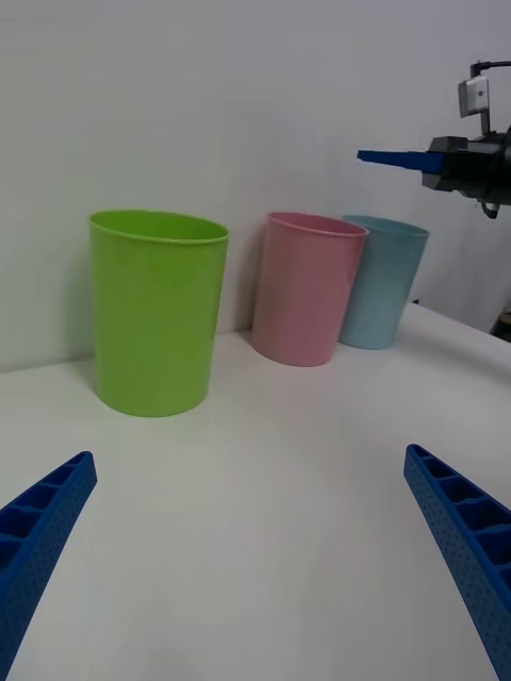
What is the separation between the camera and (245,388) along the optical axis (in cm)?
58.1

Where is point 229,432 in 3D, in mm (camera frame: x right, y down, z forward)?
(-29, 105, 491)

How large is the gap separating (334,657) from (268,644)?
46 mm

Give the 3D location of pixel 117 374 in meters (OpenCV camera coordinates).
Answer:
(-0.158, 0.036, 0.484)

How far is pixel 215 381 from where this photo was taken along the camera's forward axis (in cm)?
58.7

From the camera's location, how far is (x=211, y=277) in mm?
448

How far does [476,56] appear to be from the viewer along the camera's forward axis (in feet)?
2.755

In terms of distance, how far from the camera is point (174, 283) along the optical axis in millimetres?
426

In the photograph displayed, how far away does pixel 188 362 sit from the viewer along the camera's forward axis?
482 mm

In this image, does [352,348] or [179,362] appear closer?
[179,362]

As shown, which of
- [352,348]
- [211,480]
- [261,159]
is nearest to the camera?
[211,480]

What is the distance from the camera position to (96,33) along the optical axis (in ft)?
1.438

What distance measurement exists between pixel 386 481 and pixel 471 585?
362 millimetres

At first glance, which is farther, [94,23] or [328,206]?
[328,206]

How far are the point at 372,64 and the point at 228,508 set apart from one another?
2.309 ft

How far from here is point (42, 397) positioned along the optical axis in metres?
0.504

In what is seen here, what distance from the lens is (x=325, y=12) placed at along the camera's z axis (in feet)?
1.914

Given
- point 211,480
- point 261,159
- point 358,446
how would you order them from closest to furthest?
point 211,480
point 358,446
point 261,159

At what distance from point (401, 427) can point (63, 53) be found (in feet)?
1.878

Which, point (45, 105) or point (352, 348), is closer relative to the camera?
point (45, 105)

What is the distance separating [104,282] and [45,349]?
0.190 metres

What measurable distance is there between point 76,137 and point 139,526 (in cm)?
42.1

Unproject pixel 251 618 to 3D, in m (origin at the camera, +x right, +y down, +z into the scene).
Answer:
(-0.002, 0.201, 0.302)
